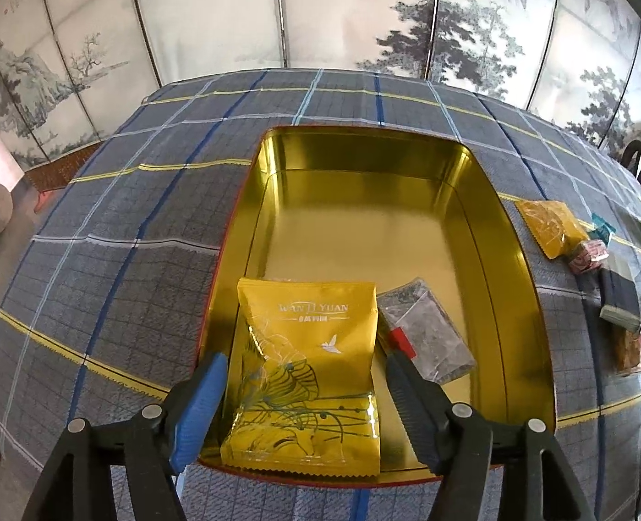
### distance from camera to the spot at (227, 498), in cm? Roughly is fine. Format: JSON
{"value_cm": 11}

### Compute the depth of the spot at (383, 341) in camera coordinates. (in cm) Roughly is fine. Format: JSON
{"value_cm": 15}

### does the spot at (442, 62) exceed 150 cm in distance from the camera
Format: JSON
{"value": false}

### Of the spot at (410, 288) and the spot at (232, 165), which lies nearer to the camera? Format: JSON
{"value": "spot at (410, 288)"}

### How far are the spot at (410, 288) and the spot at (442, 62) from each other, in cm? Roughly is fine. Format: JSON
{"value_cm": 97}

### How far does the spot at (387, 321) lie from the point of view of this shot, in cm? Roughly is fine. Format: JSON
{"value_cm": 14}

